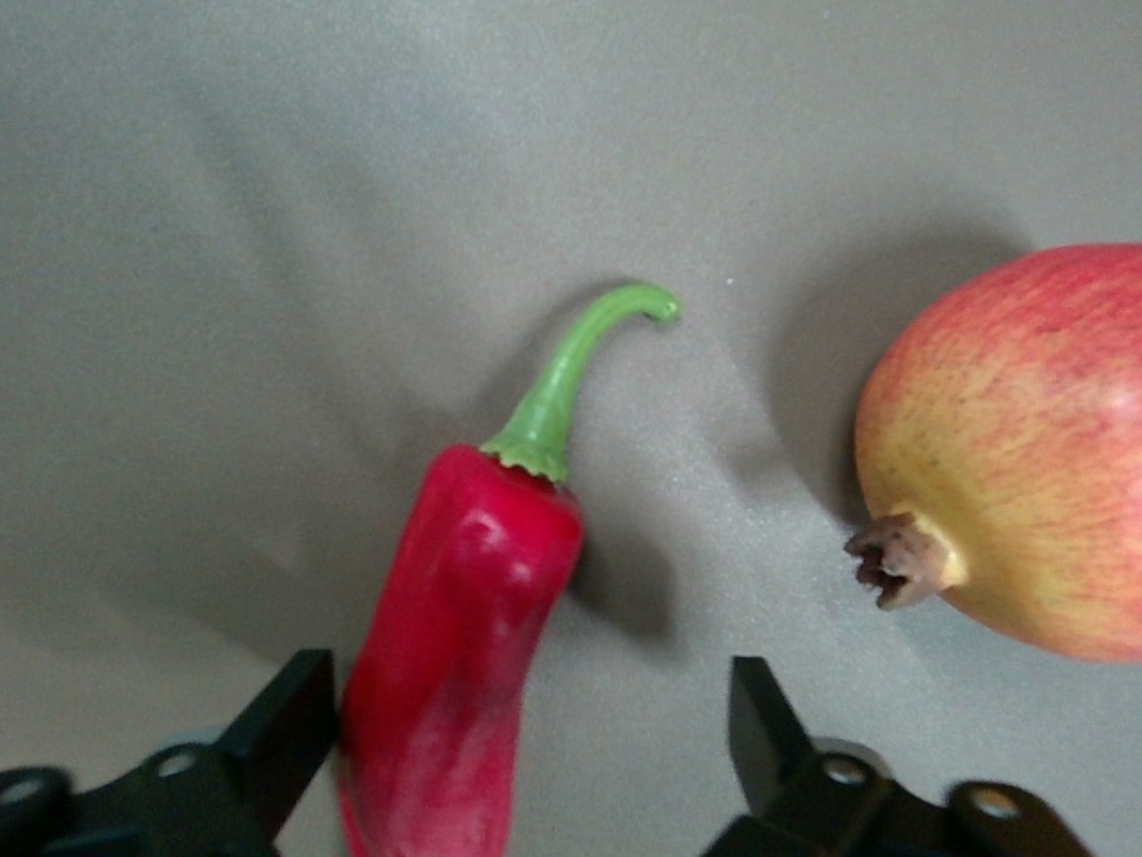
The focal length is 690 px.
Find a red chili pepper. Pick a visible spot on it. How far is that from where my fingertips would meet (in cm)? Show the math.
Where the fingertips would meet: pixel (533, 697), depth: about 16.4 cm
Red chili pepper: pixel (489, 545), depth: about 11.9 cm
Ahead = object depth - fingertip depth = 11.9 - 16.4 = -4.5 cm
Right of the fingertips: about -0.5 cm
Down from the fingertips: about -4.3 cm
Straight-line distance = sqrt(ahead^2 + right^2 + down^2) = sqrt((-4.5)^2 + (-0.5)^2 + (-4.3)^2) = 6.2 cm
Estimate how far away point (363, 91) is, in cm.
14.0
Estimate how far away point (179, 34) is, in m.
0.135
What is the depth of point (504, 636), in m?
0.121
